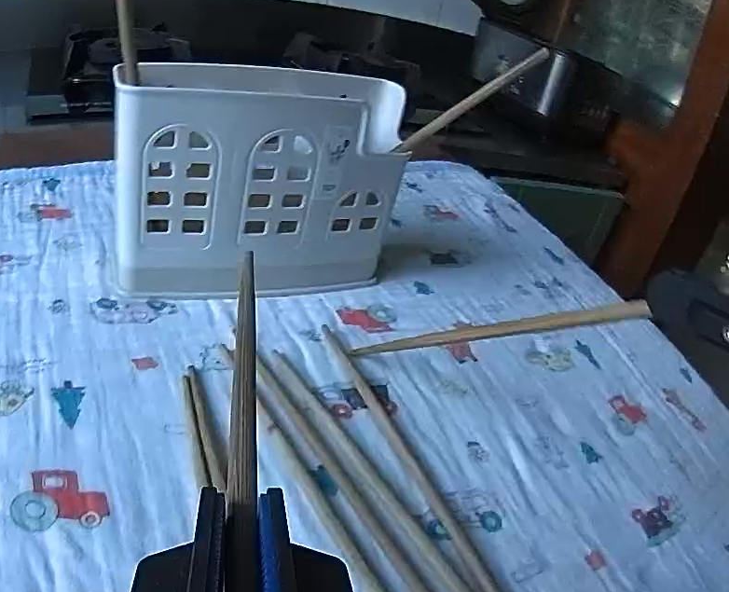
What's the depth to the spot at pixel (x=609, y=26)? Roughly is fine.
=> 122 cm
Which is the far one, the spot at pixel (x=39, y=535) or the spot at pixel (x=134, y=142)?
=> the spot at pixel (x=134, y=142)
From where this photo was taken, how far away is the spot at pixel (x=153, y=73)? Roughly is fine.
=> 33 cm
I need to know if the spot at pixel (x=572, y=571) is closer than 20 cm to the camera. Yes or no?
=> no
the depth at the spot at pixel (x=298, y=38)? Roughly is fine.
=> 106 cm
